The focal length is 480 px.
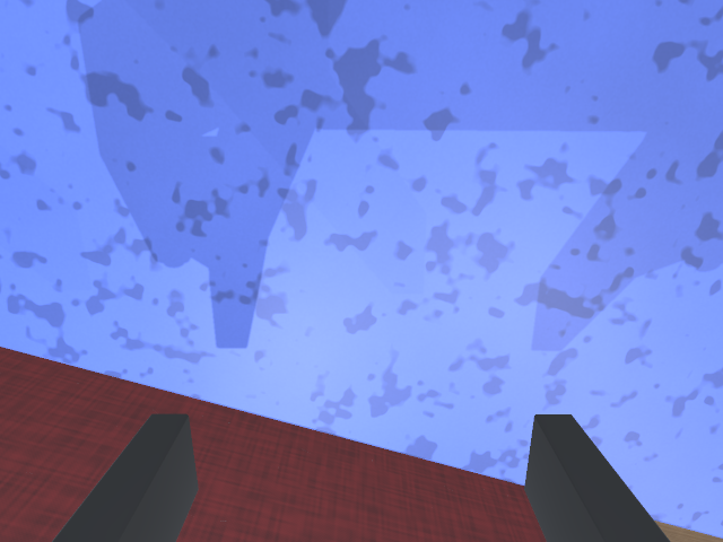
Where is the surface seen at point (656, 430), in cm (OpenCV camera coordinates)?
(8.6, 4.6, 13.9)

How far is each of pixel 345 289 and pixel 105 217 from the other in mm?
63

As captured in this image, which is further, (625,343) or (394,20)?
(625,343)

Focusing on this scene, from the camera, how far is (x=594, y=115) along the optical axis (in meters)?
0.112

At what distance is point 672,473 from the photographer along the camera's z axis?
0.143 metres

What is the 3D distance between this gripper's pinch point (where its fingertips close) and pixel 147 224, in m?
0.076

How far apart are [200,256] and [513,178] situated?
0.081 m

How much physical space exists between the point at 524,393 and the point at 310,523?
1.109ft

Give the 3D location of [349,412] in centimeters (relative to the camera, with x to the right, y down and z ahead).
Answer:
(-0.3, 4.1, 13.8)

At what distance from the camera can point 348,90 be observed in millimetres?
110

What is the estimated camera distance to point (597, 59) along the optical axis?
10.8 centimetres

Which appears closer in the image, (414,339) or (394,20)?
(394,20)

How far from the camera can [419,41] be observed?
0.107 metres

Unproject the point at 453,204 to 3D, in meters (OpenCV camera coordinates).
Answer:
(0.023, -0.016, 0.118)

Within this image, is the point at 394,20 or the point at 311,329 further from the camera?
the point at 311,329

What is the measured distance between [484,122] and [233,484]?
1.329 feet

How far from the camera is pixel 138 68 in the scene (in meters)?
0.109

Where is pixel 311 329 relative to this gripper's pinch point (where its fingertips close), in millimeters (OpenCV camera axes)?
(-14, -23, 27)

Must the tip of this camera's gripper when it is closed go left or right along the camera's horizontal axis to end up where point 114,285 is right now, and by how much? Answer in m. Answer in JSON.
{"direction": "left", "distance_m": 0.065}

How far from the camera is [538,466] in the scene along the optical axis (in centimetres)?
9.7

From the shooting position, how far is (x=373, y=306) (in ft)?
0.417

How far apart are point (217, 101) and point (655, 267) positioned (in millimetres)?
116

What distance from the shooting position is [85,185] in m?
0.118
